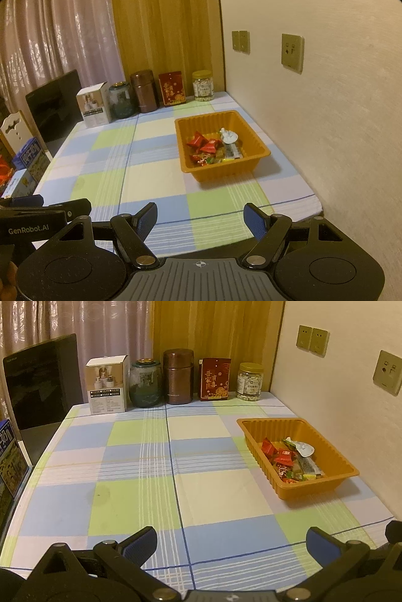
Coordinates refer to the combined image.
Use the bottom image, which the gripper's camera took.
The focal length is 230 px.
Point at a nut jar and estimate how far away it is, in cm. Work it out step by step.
Location: (250, 382)
Endpoints: (237, 380), (262, 383)
Span in pixels = √((262 - 237)² + (383 - 380)²) = 25 px
True span ≈ 9.6 cm
Depth = focal length × true span / span in pixels = 230 × 9.6 / 25 = 88.3 cm
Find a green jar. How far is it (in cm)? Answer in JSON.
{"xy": [145, 383], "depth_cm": 70.0}
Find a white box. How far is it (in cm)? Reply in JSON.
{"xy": [108, 385], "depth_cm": 63.6}
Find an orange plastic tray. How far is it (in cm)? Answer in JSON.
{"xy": [345, 463], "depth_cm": 48.8}
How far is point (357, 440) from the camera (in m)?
0.55
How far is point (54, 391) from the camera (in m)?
0.71
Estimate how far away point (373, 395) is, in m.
0.47
